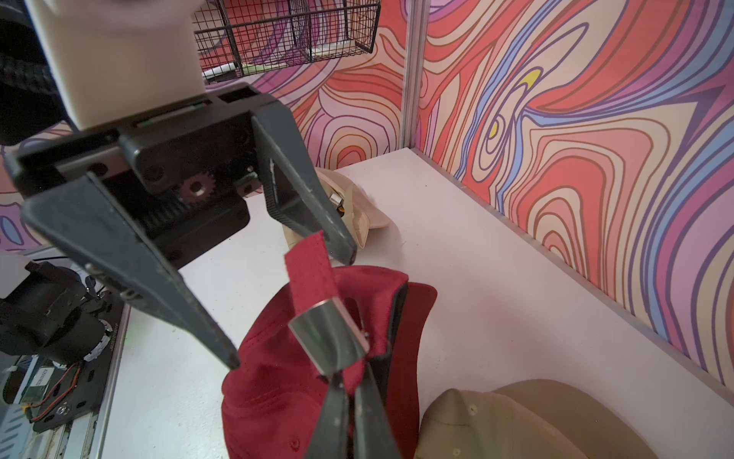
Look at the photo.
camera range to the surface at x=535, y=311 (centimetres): 40.2
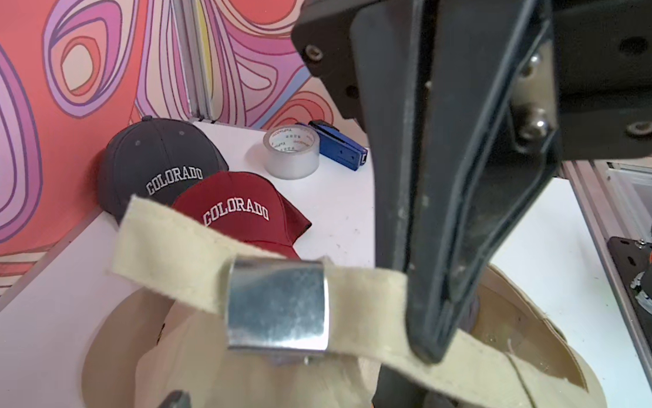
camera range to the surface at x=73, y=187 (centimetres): 57.3
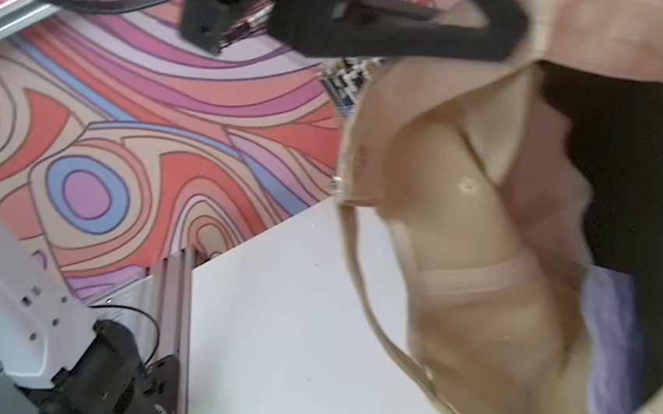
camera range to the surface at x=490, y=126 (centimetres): 20.7
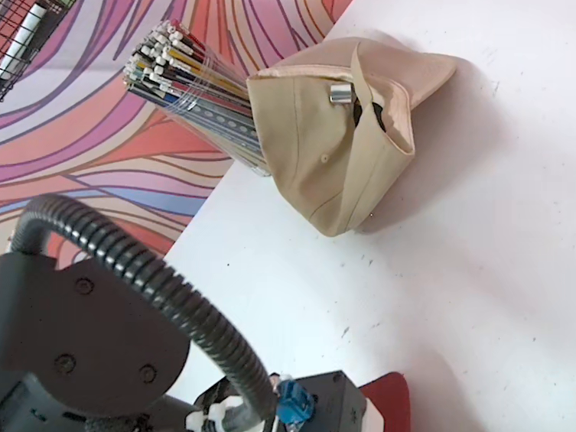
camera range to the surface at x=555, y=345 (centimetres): 33.9
